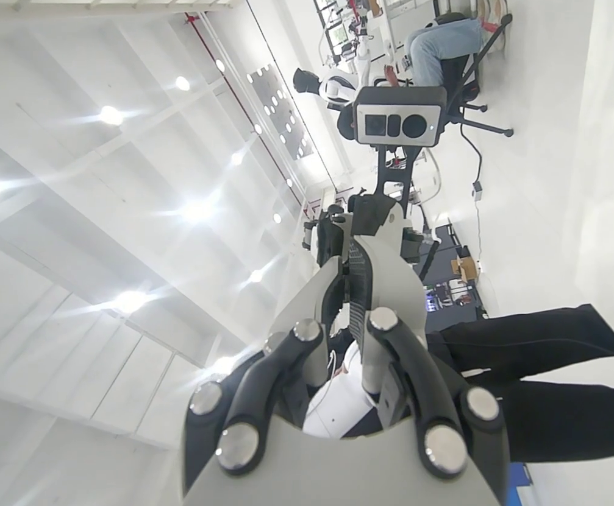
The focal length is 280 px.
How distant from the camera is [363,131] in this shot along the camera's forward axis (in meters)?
0.212

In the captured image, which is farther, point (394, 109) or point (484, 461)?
point (394, 109)

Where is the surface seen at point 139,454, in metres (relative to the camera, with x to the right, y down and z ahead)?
(-1.685, 2.096, 3.086)

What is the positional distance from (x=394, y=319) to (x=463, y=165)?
3744 mm

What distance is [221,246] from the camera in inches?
181.31

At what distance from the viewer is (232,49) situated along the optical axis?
18.516ft

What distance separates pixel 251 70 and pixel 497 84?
17.499 feet

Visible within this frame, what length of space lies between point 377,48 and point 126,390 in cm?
407.0

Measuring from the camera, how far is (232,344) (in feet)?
14.871

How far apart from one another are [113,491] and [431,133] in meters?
4.022

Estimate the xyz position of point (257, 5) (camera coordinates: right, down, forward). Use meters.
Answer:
(-0.830, -4.486, 5.126)

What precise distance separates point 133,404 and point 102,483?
647 millimetres

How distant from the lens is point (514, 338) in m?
0.637

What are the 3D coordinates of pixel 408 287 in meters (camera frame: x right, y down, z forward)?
(0.039, 0.013, 0.099)

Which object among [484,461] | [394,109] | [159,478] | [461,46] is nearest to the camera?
[484,461]

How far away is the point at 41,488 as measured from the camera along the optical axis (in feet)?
8.229

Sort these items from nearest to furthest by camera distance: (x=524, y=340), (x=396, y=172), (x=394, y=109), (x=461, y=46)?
(x=394, y=109) → (x=396, y=172) → (x=524, y=340) → (x=461, y=46)

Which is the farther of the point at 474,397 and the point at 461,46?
the point at 461,46

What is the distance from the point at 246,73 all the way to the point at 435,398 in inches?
273.32

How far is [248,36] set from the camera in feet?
17.895

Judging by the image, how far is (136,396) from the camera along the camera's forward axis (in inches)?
126.98

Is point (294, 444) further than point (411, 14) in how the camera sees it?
No

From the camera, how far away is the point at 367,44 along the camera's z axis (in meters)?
2.072
